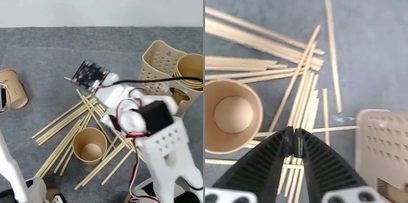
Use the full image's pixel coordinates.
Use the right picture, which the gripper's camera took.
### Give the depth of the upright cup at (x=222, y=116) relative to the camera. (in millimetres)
271 mm.

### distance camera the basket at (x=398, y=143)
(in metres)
0.230 m.

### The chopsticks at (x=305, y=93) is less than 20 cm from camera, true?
Nope.

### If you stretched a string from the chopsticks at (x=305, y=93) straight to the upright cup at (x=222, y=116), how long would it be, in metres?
0.125 m.

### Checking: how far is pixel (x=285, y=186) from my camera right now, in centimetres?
29.0 cm.

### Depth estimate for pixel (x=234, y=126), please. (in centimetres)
27.4 cm.

